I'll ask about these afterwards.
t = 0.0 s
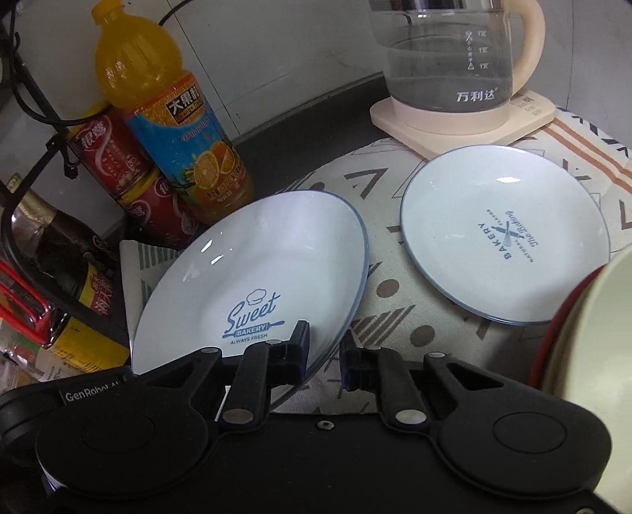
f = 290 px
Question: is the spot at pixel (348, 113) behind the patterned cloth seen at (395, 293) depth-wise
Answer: yes

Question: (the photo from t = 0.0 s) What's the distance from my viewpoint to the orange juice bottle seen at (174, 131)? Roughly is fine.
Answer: 22 cm

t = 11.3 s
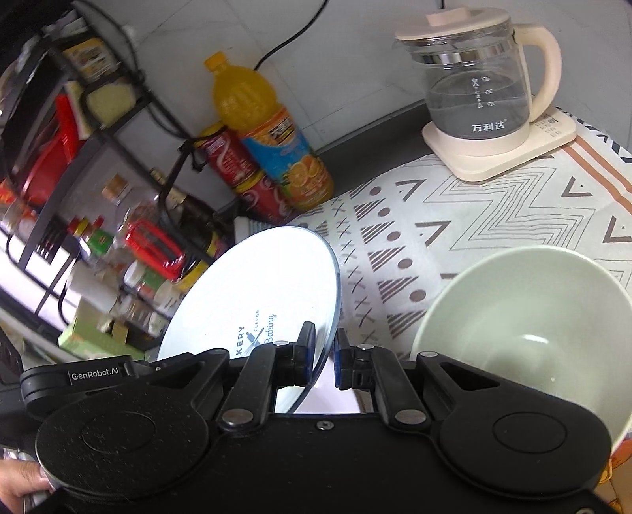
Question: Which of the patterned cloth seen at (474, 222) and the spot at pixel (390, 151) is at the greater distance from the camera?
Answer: the spot at pixel (390, 151)

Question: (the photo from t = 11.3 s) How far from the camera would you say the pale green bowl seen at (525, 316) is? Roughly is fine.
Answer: 17 cm

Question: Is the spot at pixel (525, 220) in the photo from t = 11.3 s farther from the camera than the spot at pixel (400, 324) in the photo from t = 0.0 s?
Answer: yes

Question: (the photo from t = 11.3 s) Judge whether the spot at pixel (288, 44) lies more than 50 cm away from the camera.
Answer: no

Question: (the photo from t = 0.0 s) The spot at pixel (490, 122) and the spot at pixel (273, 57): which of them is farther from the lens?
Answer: the spot at pixel (273, 57)

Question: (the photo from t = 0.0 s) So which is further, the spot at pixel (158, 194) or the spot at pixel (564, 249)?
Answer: the spot at pixel (158, 194)

